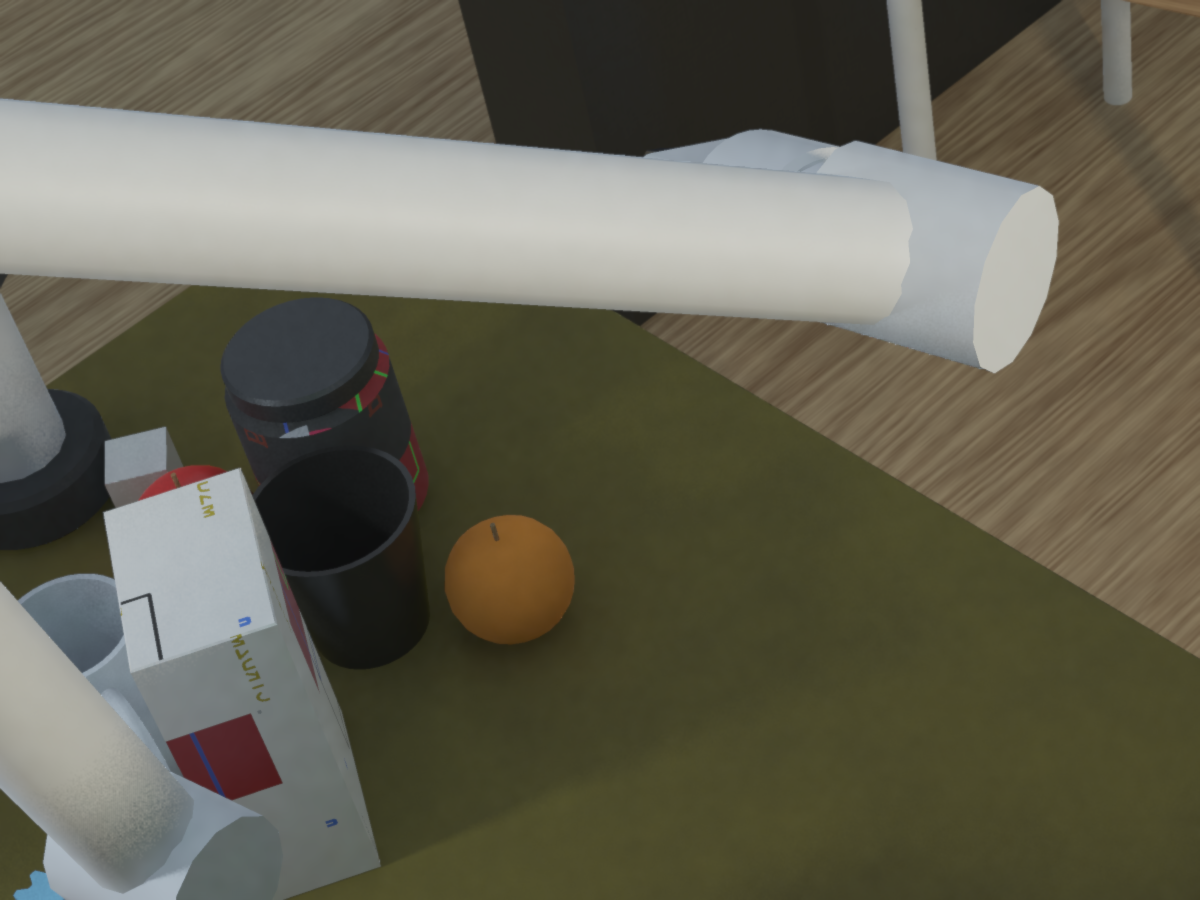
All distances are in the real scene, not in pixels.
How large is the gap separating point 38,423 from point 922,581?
1.508ft

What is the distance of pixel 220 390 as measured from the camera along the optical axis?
1269 millimetres

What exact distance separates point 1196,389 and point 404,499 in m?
1.142

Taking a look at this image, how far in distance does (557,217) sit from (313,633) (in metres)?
0.511

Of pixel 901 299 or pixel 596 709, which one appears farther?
pixel 596 709

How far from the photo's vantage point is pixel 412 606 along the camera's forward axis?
42.94 inches

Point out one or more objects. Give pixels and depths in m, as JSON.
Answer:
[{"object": "cup", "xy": [339, 529], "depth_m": 1.123}, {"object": "box", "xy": [238, 674], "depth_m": 0.917}]

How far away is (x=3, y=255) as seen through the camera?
0.565 meters

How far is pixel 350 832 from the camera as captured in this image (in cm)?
100.1

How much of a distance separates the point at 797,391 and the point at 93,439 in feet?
3.381

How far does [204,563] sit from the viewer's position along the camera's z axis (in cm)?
93.5

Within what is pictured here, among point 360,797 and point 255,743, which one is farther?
point 360,797

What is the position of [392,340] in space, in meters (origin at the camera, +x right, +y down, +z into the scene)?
(-0.115, -0.061, 1.273)

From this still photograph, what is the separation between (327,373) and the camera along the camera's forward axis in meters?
1.095

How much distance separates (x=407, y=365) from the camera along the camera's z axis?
125.6 cm

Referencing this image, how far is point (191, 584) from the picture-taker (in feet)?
3.044

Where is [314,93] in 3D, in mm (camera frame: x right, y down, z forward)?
(-325, -406, 2612)
